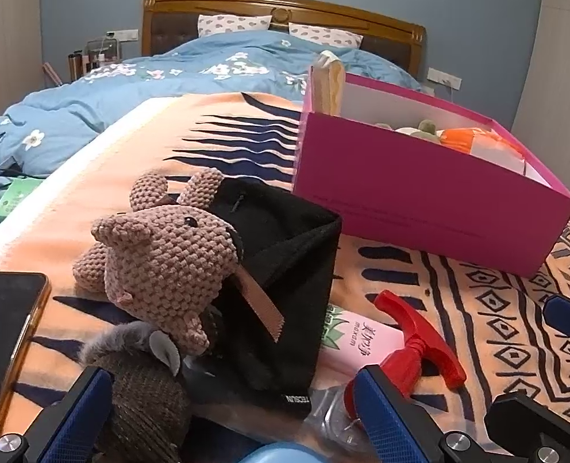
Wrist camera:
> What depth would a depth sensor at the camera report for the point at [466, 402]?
The distance between the lens and the point at [466, 402] is 19.7 cm.
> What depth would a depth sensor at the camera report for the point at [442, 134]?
The distance between the lens and the point at [442, 134] is 44.2 cm.
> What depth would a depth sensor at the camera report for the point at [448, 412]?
The distance between the lens and the point at [448, 412] is 19.0 cm.
